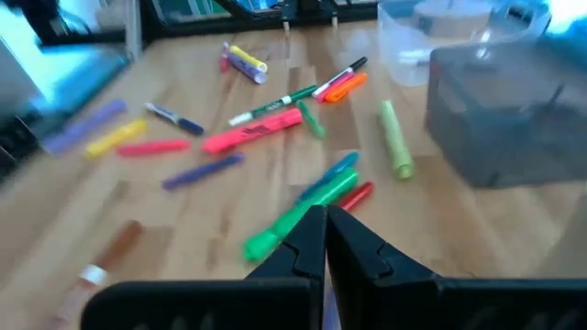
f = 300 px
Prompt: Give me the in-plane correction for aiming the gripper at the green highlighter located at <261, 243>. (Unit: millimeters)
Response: Go 40 mm left and 81 mm down.

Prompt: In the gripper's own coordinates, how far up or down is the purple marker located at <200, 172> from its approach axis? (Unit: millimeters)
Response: The gripper should go 61 mm down.

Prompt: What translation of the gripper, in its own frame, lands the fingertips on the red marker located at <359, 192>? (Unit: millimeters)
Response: Move 43 mm right, 61 mm down and 145 mm forward.

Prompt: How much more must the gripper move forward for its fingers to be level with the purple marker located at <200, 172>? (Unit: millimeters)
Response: Close to 193 mm.

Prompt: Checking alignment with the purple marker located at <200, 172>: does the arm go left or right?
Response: Hmm, left.

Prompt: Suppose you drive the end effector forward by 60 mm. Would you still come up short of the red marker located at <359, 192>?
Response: Yes

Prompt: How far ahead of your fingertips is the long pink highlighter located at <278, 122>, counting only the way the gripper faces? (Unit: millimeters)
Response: Looks like 256 mm.

